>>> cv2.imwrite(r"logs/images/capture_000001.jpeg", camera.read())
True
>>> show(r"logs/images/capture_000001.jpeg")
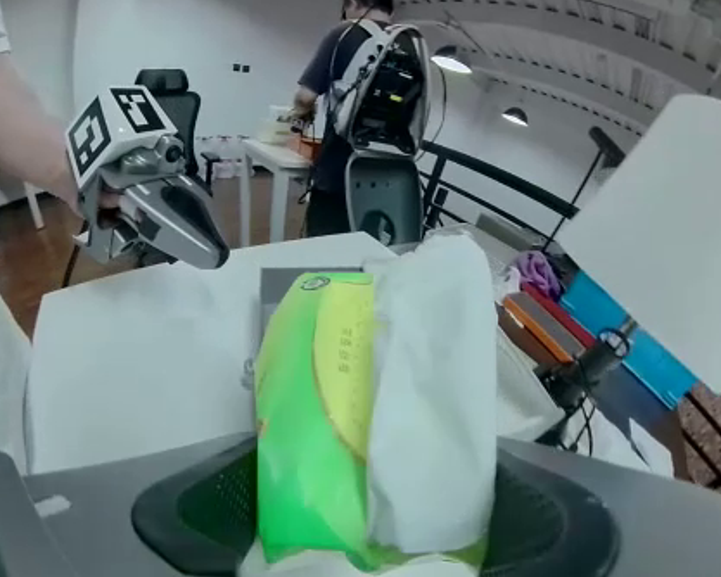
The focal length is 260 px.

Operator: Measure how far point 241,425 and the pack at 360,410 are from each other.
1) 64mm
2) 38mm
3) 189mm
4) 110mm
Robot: 3
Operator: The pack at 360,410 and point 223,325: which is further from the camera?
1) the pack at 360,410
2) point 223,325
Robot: 2
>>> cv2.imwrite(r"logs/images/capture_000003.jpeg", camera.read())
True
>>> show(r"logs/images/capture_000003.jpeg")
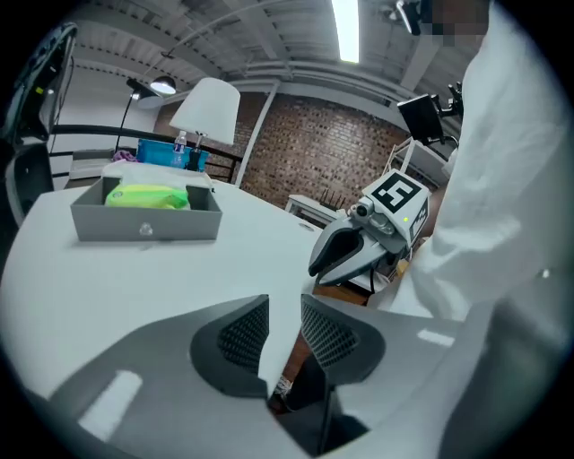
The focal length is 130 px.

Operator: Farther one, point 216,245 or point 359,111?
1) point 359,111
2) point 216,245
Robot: 1
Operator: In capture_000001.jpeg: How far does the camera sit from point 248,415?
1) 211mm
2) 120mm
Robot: 1
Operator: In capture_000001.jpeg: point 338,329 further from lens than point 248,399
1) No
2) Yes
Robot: 1
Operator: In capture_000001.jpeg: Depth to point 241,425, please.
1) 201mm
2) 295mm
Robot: 1
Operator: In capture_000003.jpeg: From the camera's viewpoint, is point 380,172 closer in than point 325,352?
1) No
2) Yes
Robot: 1
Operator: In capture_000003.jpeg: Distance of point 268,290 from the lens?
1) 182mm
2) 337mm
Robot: 1
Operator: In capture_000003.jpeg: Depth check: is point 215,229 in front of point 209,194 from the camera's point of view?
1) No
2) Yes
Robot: 2
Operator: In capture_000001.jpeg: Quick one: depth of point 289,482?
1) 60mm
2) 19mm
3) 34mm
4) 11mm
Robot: 1
